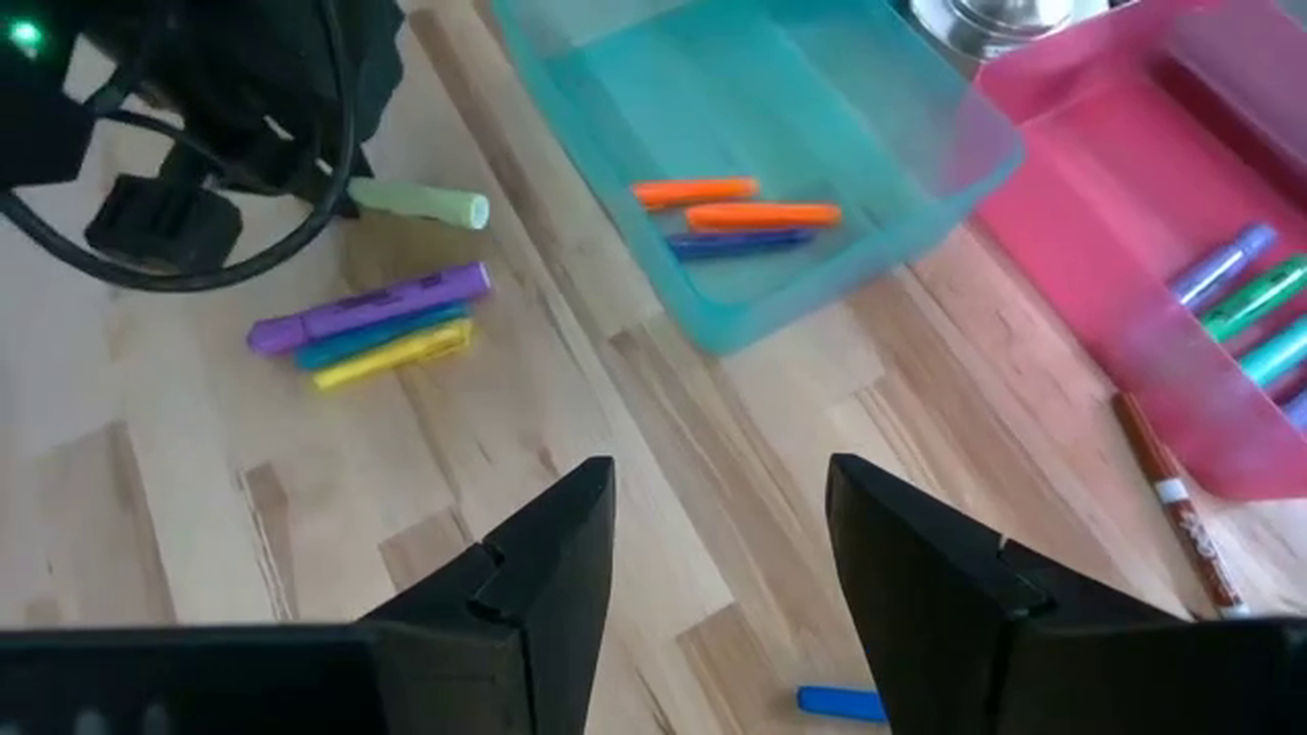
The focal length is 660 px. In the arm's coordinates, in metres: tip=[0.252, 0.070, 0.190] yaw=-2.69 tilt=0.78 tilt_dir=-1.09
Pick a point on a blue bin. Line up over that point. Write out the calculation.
Blue bin: at (791, 92)
Going straight down, the gripper lands at: (702, 594)
Error right in the image: about 0.062 m
Error up in the image: about 0.300 m
Image right, in the arm's axes = (cos(yaw), sin(yaw)) = (cos(-2.69), sin(-2.69)) = (-0.900, -0.436)
Image up, in the arm's axes = (-sin(yaw), cos(yaw)) = (0.436, -0.900)
Move = error right * image right + error up * image up = 0.062 * (-0.900, -0.436) + 0.300 * (0.436, -0.900) = (0.075, -0.297) m
Goal = tip + move = (0.252, 0.070) + (0.075, -0.297) = (0.327, -0.227) m
Distance to move = sqrt(0.075^2 + (-0.297)^2) = 0.306 m
Already lined up (within 0.02 m)? 0.306 >= 0.02, so no
